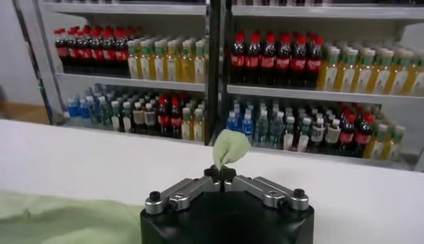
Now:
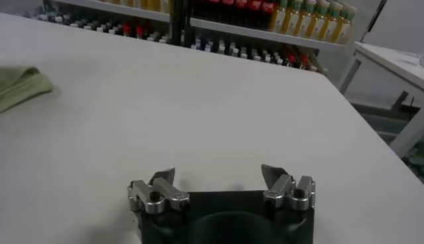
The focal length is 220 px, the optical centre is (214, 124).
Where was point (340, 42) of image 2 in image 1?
[416, 94]
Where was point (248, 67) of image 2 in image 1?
[312, 176]
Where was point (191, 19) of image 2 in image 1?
[228, 86]
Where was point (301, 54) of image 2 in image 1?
[361, 109]
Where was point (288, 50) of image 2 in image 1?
[345, 106]
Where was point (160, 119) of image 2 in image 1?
out of view
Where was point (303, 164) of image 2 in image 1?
out of view
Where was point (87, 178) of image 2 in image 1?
out of view
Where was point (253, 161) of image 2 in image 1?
out of view
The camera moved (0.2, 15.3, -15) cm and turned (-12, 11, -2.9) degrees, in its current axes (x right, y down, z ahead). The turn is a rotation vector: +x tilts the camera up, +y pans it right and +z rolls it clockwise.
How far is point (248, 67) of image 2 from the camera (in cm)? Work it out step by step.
Same point in image 1: (312, 176)
Lens distortion: small
With the camera's turn undone = (312, 176) rotated by (12, -11, 2.9) degrees = (261, 131)
Parallax in y = 131 − 67 = 64 px
Pixels from centre = 131 − 124 = 7 px
Depth = (focal length × move down − pixels from centre × move ahead) / parallax = (220 × 15.3 − 7 × (-15)) / 64 = (3366 − (-105)) / 64 = 3471 / 64 = 54.2 cm
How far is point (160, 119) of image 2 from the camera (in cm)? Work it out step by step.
Same point in image 1: out of view, so can't triangulate
Depth by eye ≈ 31.7 cm
